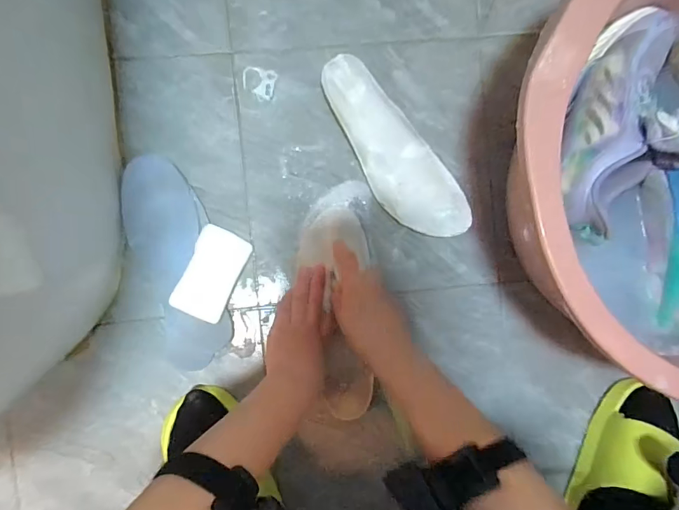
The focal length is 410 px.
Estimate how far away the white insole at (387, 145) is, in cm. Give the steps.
Edge pixels: (326, 63), (458, 235)
Real span ≈ 25.8 cm
Span in pixels = √((458 − 326)² + (235 − 63)²) = 217 px
Distance from the camera = focal length × real span / span in pixels = 410 × 25.8 / 217 = 48.7 cm
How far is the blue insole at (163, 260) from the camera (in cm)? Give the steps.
Edge pixels: (149, 155), (199, 370)
Real span ≈ 25.5 cm
Span in pixels = √((199 − 149)² + (370 − 155)²) = 221 px
Distance from the camera = focal length × real span / span in pixels = 410 × 25.5 / 221 = 47.3 cm
